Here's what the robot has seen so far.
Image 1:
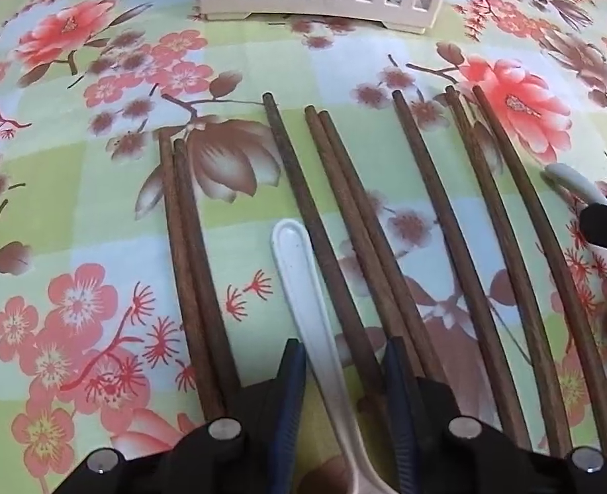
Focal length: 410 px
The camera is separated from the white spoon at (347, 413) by 12.4 cm.
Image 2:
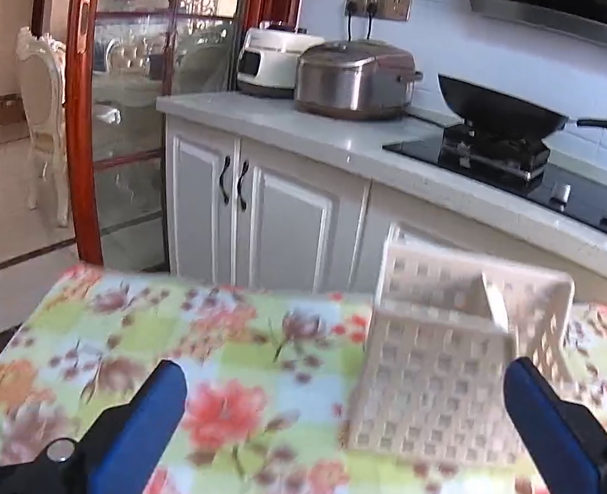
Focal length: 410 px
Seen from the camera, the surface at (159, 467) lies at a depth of 25.7 cm.
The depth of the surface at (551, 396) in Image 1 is 12.5 cm.
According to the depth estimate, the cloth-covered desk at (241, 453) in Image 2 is 28.0 cm from the camera.
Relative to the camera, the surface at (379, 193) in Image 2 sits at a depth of 74.6 cm.
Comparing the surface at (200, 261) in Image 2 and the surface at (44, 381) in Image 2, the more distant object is the surface at (200, 261) in Image 2.
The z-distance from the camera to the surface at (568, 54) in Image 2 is 85.6 cm.
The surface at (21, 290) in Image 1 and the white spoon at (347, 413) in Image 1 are 13.4 cm apart.
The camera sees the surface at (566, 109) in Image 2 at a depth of 90.8 cm.
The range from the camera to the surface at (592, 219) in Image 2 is 56.4 cm.
